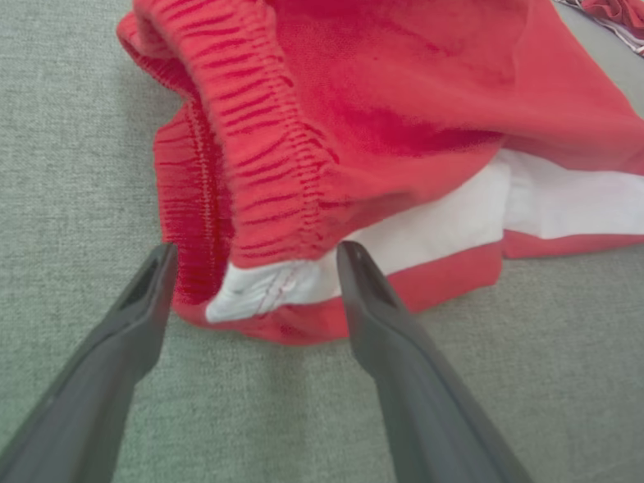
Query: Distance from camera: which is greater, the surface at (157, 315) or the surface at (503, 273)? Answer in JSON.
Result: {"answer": "surface at (503, 273)"}
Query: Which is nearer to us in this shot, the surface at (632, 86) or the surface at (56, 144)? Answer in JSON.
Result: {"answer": "surface at (56, 144)"}
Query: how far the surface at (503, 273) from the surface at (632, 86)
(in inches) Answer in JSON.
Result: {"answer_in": 11.3}
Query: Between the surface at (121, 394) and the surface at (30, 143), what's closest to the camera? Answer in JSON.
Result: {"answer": "surface at (121, 394)"}
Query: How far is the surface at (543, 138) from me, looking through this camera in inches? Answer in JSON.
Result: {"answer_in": 7.0}
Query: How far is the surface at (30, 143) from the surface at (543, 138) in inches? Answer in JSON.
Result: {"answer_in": 7.9}
